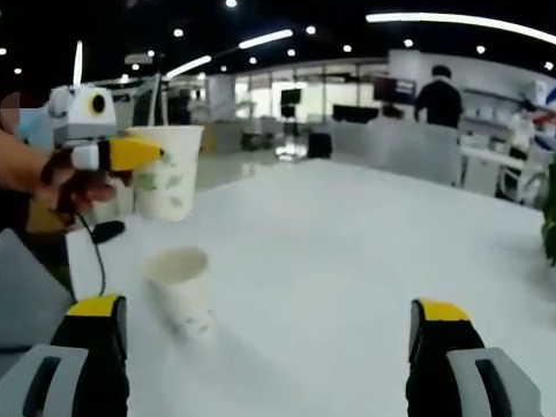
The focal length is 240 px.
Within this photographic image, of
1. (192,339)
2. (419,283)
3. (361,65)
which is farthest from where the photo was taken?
(361,65)

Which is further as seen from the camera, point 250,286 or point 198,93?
point 198,93

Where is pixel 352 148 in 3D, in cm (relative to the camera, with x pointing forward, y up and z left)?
(214.8, 55.3, -69.4)

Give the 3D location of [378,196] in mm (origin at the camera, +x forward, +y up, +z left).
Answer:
(771, 37, -338)

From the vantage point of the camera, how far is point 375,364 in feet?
0.76

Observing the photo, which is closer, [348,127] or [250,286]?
[250,286]

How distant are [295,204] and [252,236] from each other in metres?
0.22

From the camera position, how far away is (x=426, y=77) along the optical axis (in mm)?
3725

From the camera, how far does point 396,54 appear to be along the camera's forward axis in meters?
3.95

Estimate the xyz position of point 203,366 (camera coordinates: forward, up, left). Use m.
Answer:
(0.232, -0.187, 0.083)

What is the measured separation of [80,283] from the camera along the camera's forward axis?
12.81 inches

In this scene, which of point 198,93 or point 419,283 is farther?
point 198,93

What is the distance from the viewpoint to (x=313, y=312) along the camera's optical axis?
324 mm

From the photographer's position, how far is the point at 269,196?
76.9cm

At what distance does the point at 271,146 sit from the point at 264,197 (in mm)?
5273

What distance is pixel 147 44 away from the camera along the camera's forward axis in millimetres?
3606

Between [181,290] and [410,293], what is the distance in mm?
339

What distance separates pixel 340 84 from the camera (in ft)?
16.86

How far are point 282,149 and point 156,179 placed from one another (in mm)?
5625

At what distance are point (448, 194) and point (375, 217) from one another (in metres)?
0.45

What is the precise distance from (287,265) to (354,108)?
17.461ft

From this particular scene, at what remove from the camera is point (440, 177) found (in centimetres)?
94.3

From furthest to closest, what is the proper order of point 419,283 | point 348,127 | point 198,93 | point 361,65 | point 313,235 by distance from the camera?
point 198,93 → point 361,65 → point 348,127 → point 313,235 → point 419,283
